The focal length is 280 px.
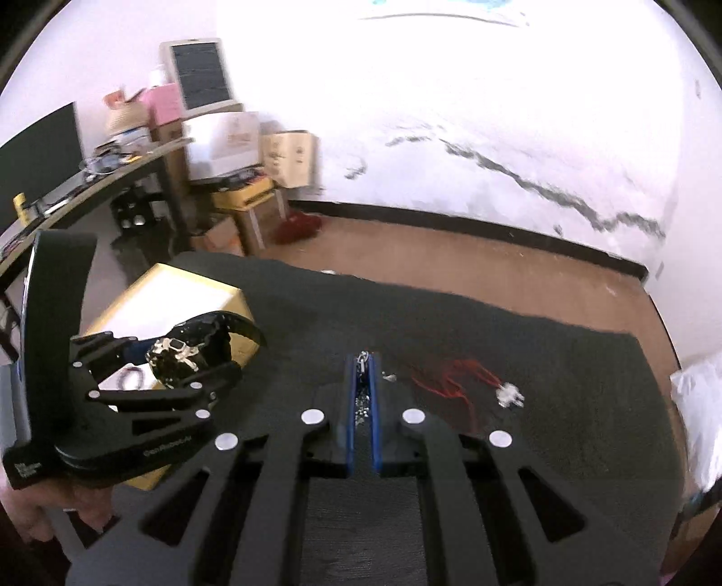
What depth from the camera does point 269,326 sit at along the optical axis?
1.446 ft

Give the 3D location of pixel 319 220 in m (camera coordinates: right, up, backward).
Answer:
(-0.264, 0.464, -1.659)

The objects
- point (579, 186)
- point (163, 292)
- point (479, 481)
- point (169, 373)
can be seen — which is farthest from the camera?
point (579, 186)

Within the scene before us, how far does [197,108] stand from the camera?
116.3 centimetres

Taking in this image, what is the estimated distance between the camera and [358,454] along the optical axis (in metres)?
0.28

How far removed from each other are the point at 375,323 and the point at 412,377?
0.365ft

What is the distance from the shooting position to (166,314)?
0.40 metres

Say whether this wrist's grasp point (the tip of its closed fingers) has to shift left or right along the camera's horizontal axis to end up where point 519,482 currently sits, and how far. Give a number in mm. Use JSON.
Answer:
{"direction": "right", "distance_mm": 37}

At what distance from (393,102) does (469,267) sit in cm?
95.1

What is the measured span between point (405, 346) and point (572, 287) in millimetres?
1248

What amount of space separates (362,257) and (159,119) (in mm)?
1346

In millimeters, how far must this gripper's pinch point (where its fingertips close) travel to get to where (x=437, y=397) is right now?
238

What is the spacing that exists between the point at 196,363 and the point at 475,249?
4.815ft

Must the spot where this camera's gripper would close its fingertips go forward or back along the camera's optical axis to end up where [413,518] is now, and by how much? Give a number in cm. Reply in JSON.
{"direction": "forward", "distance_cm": 8.4}

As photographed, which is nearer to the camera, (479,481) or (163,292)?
(479,481)

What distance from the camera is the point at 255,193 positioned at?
1.30 meters

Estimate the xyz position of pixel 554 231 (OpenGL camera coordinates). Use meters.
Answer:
(1.101, 0.361, -1.272)

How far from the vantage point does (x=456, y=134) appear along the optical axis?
1188 mm

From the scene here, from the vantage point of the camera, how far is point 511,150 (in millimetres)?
1122

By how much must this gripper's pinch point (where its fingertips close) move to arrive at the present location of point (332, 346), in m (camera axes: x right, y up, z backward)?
(-0.045, -0.040, -0.273)

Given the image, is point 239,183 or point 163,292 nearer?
point 163,292

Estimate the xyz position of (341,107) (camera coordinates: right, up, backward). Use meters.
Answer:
(-0.115, 1.048, -1.288)

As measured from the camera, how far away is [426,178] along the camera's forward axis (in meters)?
1.41

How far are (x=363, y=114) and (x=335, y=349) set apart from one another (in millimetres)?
1390

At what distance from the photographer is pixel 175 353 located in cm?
15.0

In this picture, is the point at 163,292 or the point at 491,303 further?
the point at 491,303

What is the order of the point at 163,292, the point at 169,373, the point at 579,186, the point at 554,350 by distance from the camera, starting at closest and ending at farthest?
1. the point at 169,373
2. the point at 554,350
3. the point at 163,292
4. the point at 579,186
